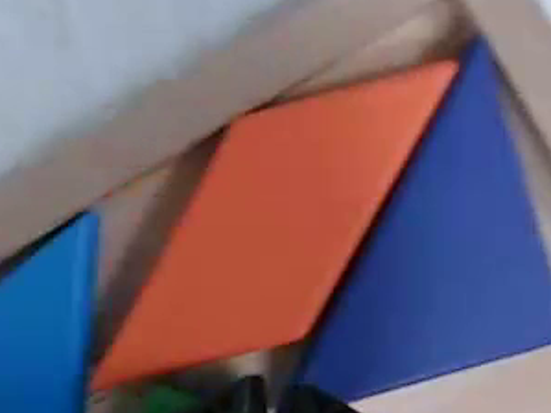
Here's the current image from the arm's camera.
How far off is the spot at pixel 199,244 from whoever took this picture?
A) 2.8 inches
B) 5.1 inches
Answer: B
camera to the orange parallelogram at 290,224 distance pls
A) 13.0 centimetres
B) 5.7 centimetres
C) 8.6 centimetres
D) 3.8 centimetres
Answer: A
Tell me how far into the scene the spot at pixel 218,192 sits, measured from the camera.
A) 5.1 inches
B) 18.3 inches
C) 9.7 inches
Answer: A
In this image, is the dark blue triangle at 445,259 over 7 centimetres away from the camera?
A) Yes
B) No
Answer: A
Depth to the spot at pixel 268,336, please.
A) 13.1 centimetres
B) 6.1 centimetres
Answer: A
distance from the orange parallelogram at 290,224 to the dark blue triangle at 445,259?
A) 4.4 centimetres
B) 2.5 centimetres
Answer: B
